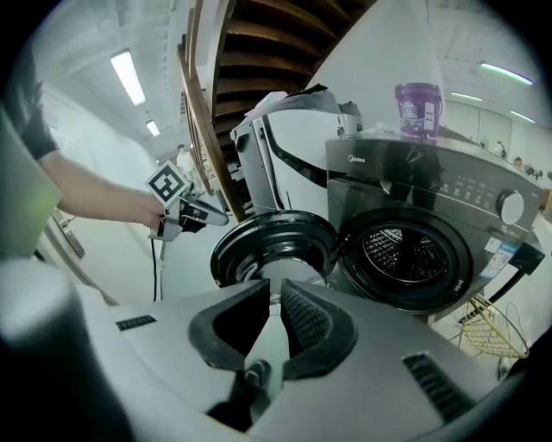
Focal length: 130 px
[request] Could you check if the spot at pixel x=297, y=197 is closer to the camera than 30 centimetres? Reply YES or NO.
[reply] NO
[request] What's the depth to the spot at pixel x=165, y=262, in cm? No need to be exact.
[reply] 138 centimetres
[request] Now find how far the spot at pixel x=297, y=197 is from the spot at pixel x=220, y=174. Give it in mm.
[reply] 1083 millimetres
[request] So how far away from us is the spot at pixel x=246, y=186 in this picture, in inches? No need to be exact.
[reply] 72 inches
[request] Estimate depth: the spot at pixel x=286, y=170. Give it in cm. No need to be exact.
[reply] 66 centimetres
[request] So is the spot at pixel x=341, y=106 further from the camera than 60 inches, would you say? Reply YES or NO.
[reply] NO
